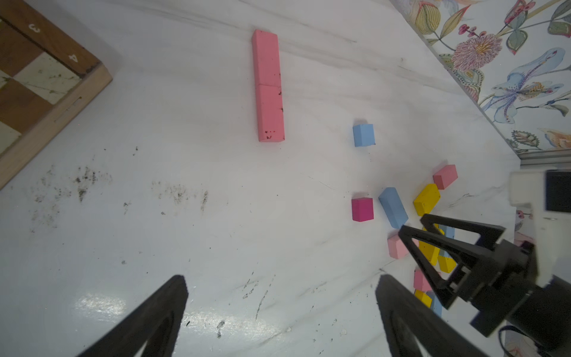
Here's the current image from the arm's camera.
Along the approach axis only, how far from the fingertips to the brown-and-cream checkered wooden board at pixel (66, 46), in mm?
~108 mm.
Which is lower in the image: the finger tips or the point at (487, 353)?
The point at (487, 353).
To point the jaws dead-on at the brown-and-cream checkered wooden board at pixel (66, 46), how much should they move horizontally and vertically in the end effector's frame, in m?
0.159 m left, 0.100 m up.
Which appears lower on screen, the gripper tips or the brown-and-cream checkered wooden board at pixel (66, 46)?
The gripper tips.
